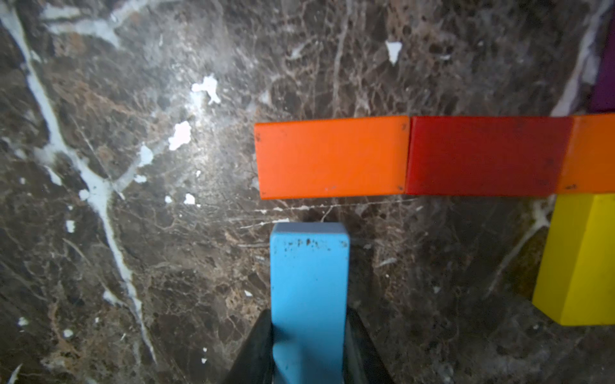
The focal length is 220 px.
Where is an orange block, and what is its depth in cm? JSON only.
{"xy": [340, 156], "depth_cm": 8.6}
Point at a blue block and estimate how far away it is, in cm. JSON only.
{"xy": [310, 247], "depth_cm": 7.7}
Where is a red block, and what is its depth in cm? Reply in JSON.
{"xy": [475, 156], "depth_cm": 8.5}
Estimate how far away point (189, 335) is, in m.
0.127
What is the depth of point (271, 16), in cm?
8.7
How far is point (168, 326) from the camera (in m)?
0.126
